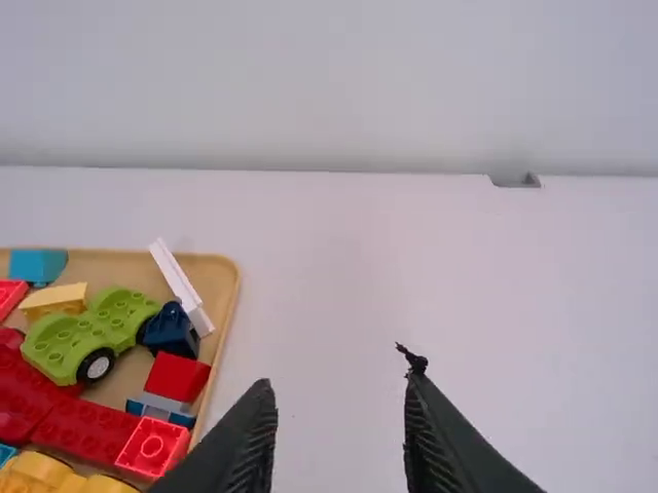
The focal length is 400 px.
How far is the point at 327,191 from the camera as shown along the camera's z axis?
513mm

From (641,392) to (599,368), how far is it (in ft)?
0.103

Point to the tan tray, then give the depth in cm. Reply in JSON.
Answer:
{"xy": [230, 278], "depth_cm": 39.2}

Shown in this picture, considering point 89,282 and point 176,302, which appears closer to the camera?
point 176,302

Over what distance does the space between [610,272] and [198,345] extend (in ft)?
1.357

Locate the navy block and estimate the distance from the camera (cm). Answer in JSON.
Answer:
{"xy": [172, 331], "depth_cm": 30.7}

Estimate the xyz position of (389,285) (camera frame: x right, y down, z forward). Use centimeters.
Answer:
(5.0, 3.4, 39.6)

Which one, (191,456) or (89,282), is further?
(89,282)

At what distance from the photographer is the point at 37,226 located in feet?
1.458

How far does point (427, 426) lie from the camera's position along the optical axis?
0.073 meters

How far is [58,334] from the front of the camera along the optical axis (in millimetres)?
296

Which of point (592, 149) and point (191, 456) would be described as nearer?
point (191, 456)

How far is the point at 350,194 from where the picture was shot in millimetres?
509

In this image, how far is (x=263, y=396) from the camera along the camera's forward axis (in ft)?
0.264

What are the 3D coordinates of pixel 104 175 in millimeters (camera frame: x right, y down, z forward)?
(-309, -100, 526)

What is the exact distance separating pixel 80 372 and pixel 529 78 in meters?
0.556

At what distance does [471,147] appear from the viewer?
0.553m

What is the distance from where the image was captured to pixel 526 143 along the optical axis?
1.805 feet

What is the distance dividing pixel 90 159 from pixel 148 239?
220mm
